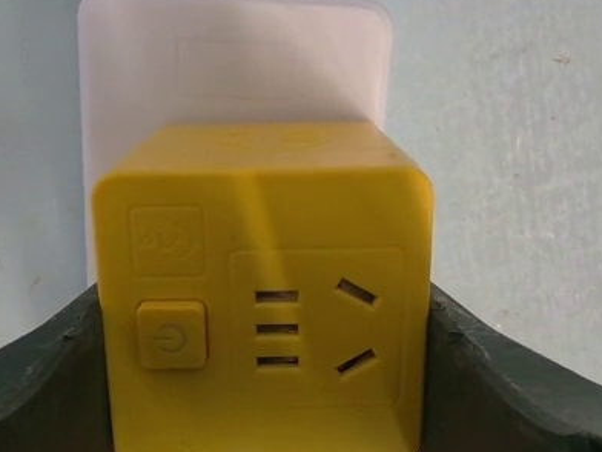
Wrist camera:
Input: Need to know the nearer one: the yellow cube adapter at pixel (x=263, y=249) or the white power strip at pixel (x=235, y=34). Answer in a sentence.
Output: Between the yellow cube adapter at pixel (x=263, y=249) and the white power strip at pixel (x=235, y=34), the lens is nearest to the yellow cube adapter.
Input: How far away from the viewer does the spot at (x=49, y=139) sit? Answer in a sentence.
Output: In this image, the depth of the spot at (x=49, y=139) is roughly 19.4 cm.
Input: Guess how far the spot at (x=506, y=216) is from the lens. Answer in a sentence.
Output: Seen from the camera, the spot at (x=506, y=216) lies at a depth of 20.9 cm.
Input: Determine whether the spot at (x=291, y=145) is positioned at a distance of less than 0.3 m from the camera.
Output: yes
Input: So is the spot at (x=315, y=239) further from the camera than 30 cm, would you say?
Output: no
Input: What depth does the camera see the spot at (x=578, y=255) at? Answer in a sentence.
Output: Along the camera's viewing axis, the spot at (x=578, y=255) is 21.5 cm out.
